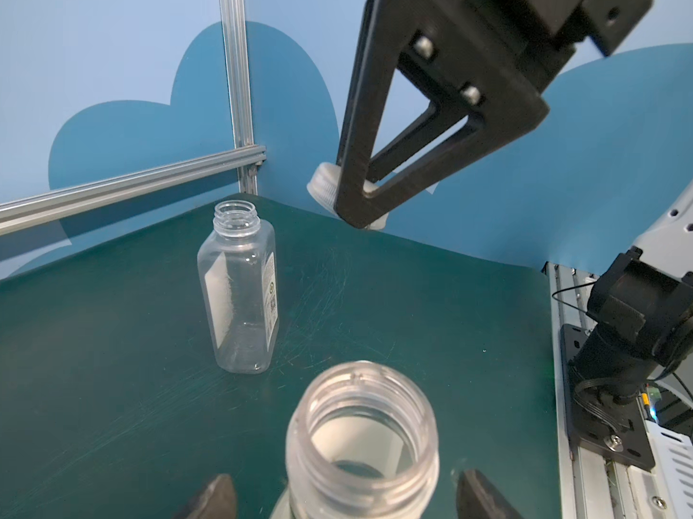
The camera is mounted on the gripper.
Q1. Is the flat-sided bottle on the left or right of the gripper as seen in the photo? Return JSON.
A1. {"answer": "left"}

